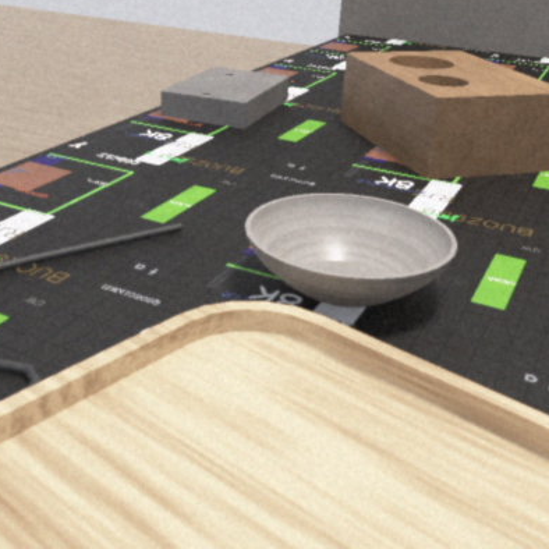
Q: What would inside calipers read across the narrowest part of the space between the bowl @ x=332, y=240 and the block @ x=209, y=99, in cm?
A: 23.4
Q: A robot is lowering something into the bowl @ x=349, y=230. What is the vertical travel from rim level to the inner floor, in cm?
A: 2.9
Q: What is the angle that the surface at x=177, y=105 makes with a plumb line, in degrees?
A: 0
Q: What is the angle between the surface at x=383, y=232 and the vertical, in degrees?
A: 43
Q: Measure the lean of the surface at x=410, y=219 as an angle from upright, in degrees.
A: 24
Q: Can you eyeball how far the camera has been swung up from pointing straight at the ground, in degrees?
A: 63
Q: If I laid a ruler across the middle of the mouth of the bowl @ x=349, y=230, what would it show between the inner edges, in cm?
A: 10.2
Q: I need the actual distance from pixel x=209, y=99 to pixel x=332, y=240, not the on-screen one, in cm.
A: 27.1
